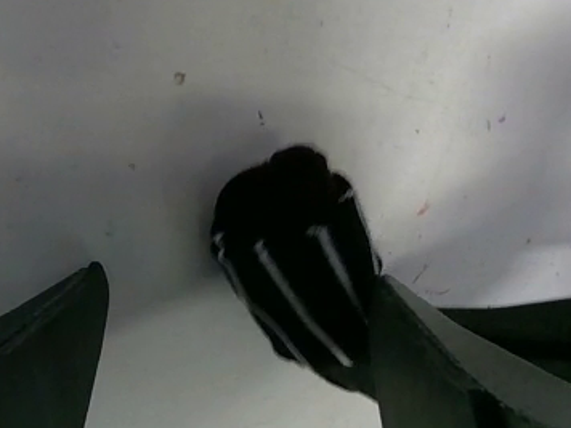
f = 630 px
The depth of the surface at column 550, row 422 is 6.6 centimetres.
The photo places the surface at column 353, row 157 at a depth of 18.4 centimetres.
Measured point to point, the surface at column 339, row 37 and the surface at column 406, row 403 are 9.6 centimetres apart.
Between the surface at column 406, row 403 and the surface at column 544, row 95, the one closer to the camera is the surface at column 406, row 403.
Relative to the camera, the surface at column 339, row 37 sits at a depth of 16.3 centimetres.
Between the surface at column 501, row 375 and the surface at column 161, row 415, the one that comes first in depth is the surface at column 501, row 375.
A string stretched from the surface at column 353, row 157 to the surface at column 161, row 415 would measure 9.4 centimetres.
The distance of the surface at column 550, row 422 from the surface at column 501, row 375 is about 2.1 centimetres.
